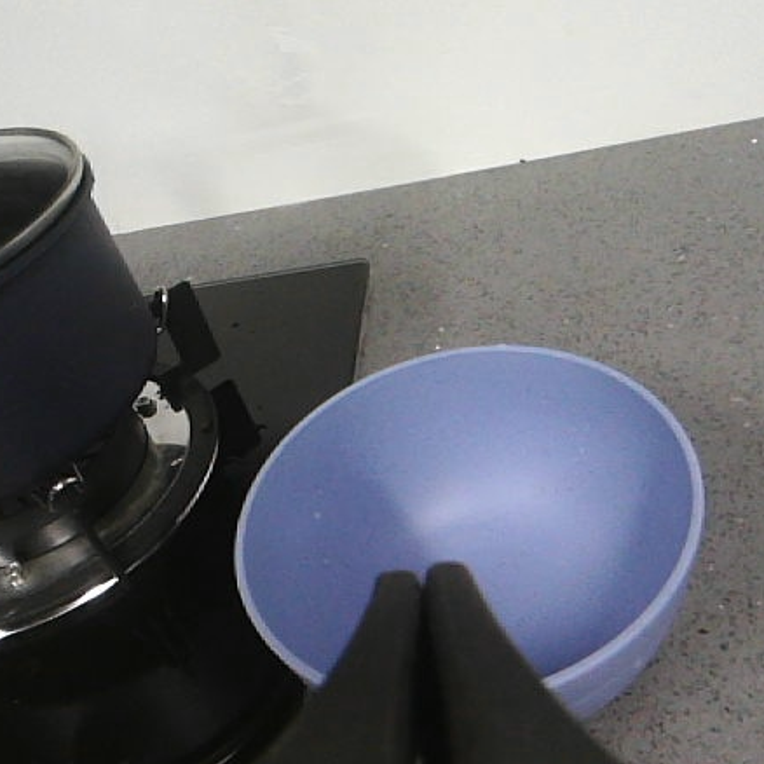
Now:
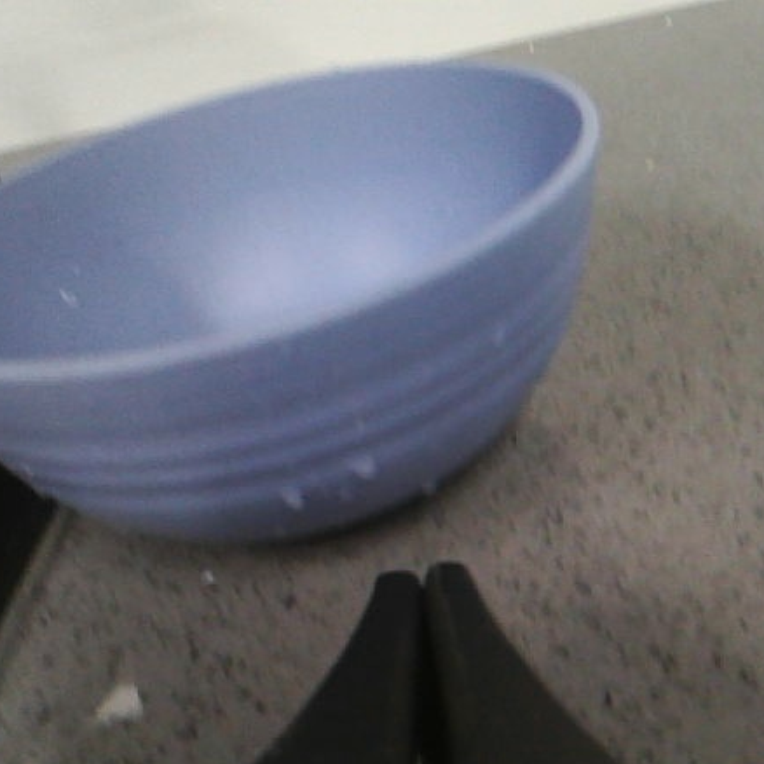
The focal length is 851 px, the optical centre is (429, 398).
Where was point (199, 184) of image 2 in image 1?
[399, 423]
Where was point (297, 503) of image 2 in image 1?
hidden
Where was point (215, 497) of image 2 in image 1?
hidden
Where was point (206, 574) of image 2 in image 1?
hidden
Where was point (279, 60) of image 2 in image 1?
[404, 157]
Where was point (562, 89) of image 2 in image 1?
[677, 435]
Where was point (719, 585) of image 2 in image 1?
out of view
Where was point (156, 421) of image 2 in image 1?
hidden
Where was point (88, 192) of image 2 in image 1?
[327, 441]
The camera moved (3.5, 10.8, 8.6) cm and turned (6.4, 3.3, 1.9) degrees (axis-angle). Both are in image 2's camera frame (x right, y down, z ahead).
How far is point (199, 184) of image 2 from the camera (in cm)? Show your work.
In image 1: (399, 423)
Lens distortion: small
Corrected for the turn = (399, 423) rotated by (-6.4, -3.3, -1.9) degrees = (352, 521)
Parallax in y = 521 − 184 = 337 px
Pixels from centre = 521 − 398 = 123 px
Depth = (focal length × move down − pixels from centre × move ahead) / parallax = (851 × 10.8 − 123 × 8.6) / 337 = (9190.8 − 1057.8) / 337 = 8133 / 337 = 24.1 cm
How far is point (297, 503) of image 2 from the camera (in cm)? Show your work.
In image 1: hidden, so can't triangulate
Depth ≈ 15.1 cm
